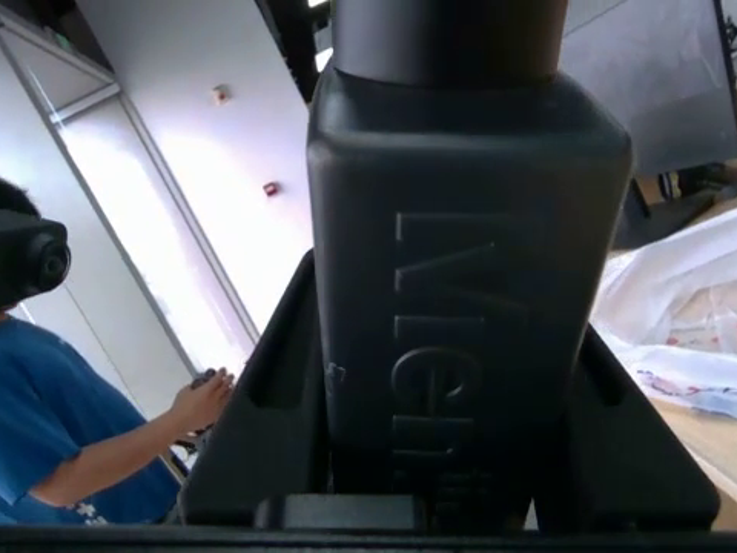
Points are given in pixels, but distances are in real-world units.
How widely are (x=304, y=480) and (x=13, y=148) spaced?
8.537 ft

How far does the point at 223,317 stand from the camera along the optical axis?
345.2cm

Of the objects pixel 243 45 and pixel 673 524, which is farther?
pixel 243 45

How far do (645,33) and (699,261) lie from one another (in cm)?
44.1

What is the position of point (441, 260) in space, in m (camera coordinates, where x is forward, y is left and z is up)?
(0.060, -0.009, 0.002)

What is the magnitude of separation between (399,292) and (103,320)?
2514 mm

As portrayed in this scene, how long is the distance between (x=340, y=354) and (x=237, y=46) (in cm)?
359.2

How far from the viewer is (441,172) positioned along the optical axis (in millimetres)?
54

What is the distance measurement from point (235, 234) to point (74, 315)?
4.314ft

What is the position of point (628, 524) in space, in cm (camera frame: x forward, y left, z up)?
(6.4, -3.4, -3.2)

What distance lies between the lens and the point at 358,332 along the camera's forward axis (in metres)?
0.067

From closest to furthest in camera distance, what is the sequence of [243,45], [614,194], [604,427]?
[614,194] → [604,427] → [243,45]

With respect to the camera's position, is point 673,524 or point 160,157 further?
point 160,157

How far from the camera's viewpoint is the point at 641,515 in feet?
0.208

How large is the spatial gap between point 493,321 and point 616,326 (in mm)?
550

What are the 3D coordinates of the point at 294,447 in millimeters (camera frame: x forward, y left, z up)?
(72, 11, -24)

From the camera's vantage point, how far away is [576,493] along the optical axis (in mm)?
68

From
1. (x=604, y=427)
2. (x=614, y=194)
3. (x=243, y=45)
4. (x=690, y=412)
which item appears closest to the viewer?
(x=614, y=194)

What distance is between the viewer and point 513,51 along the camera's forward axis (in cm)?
5.8

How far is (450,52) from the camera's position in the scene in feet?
0.188

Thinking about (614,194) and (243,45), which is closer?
(614,194)

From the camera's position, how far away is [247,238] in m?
3.430

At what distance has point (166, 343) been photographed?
232.4 cm
